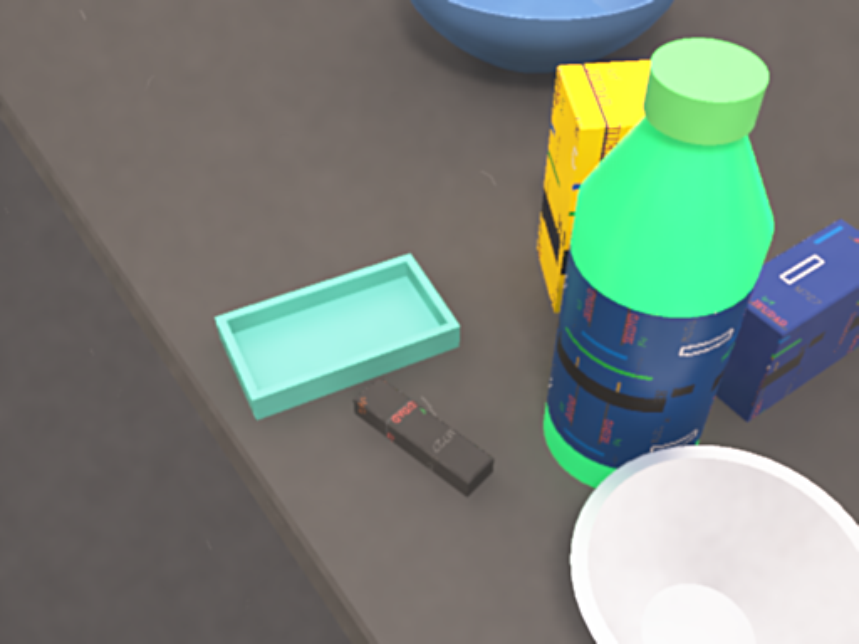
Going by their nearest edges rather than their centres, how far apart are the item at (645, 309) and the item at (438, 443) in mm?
24

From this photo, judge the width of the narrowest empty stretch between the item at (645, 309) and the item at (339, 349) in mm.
45

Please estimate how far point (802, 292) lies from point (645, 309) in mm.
98

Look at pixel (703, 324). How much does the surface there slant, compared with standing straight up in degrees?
0

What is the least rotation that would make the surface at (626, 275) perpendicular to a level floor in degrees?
0

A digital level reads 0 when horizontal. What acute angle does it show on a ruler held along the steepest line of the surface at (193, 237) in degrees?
0

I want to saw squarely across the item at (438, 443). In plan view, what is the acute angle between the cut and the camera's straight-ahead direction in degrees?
42

